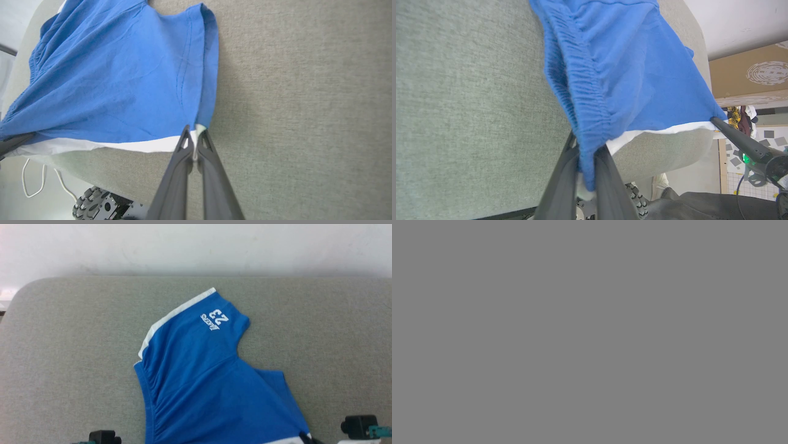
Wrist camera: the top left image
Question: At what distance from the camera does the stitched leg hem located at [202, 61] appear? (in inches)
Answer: Its depth is about 5.7 inches.

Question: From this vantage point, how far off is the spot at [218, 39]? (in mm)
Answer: 155 millimeters, roughly.

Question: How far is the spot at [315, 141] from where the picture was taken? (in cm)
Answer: That's 12.0 centimeters.

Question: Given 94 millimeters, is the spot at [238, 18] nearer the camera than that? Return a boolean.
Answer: False

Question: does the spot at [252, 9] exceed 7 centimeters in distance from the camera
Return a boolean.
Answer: True

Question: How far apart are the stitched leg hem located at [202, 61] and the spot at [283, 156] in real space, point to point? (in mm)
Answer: Just about 112 millimeters.

